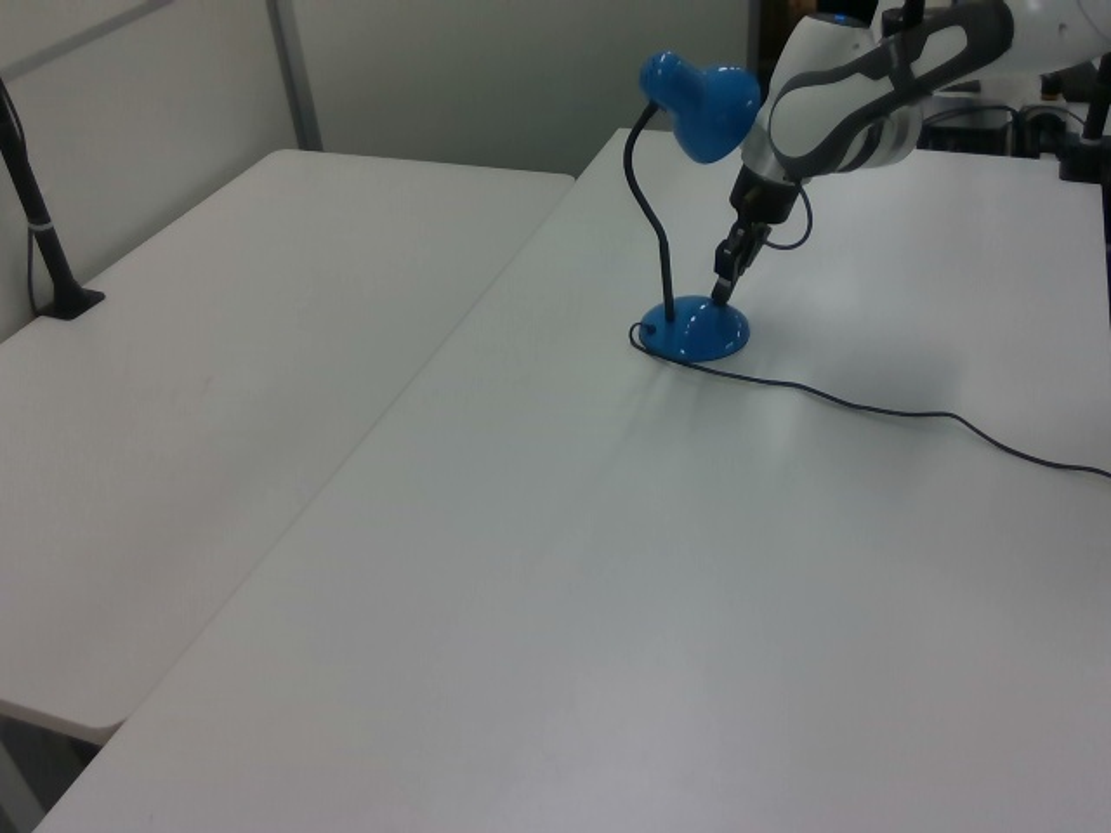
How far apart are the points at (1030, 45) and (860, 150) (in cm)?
18.6
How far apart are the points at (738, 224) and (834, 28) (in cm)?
24.2
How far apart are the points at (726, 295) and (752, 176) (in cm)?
16.6
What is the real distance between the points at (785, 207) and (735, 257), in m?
0.081
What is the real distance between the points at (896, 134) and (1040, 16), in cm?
19.7
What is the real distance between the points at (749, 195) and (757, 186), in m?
0.014
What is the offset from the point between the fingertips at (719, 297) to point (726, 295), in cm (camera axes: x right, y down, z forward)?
0.7, -0.1, -1.3
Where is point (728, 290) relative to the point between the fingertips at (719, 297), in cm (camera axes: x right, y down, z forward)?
0.8, -0.7, -1.7
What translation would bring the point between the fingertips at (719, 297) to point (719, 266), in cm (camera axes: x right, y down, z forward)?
-0.9, -3.2, -5.7
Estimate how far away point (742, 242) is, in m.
1.257
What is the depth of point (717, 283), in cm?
132.3
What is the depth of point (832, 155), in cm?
104.6
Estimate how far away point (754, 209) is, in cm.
123.3
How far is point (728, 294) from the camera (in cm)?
133.0
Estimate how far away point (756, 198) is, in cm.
122.7
